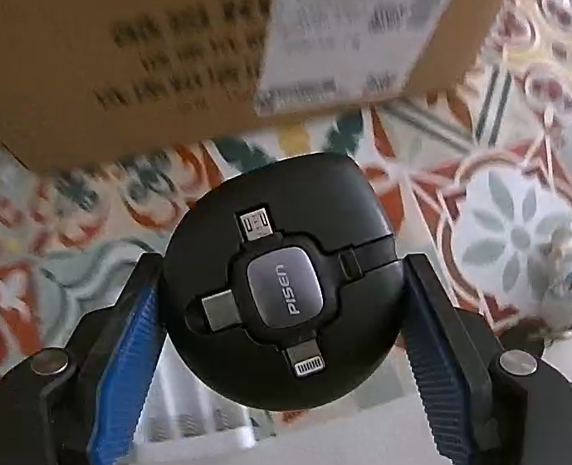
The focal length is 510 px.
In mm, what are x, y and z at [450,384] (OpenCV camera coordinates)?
(27, 27, 81)

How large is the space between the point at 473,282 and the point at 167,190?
0.150 metres

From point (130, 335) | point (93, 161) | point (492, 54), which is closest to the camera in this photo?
point (130, 335)

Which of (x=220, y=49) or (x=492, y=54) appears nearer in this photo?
(x=220, y=49)

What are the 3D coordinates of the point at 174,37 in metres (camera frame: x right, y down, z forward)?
(-0.039, -0.067, 0.166)

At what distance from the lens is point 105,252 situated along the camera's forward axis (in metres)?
0.227

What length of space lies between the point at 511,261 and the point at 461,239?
28mm

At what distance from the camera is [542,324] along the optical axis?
21.2 cm

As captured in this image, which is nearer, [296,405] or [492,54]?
[296,405]

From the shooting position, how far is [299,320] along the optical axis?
0.339 feet

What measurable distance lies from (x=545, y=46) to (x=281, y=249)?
26.6 centimetres

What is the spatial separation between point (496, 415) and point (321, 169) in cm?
6.5

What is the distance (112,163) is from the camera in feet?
0.792

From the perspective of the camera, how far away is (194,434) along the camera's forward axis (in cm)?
19.3

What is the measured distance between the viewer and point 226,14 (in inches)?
6.37

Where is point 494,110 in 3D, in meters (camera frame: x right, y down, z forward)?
(0.116, -0.064, 0.260)

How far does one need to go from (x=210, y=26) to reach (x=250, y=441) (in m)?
0.155

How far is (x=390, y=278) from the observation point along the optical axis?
0.355 ft

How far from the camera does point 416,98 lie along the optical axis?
0.259 m

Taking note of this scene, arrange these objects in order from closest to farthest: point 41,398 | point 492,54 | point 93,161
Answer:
1. point 41,398
2. point 93,161
3. point 492,54

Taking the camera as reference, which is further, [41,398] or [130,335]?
[130,335]

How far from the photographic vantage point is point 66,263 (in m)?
0.224

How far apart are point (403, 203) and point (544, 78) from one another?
0.419 ft
